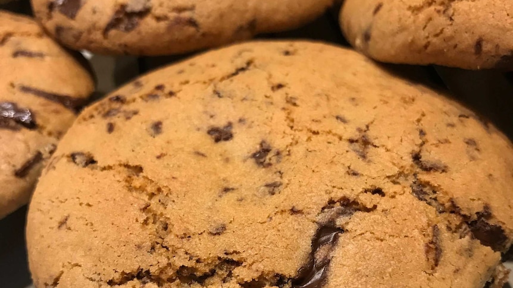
### How long is the melted chocolate located at (56,98) from one end to the other? Use a full sentence.
At full length, the melted chocolate located at (56,98) measures close to 0.5 in.

### What's the z-distance of the melted chocolate located at (56,98) from the camera? Use a full sentence.
The distance from the camera to the melted chocolate located at (56,98) comes out to 4.7 in.

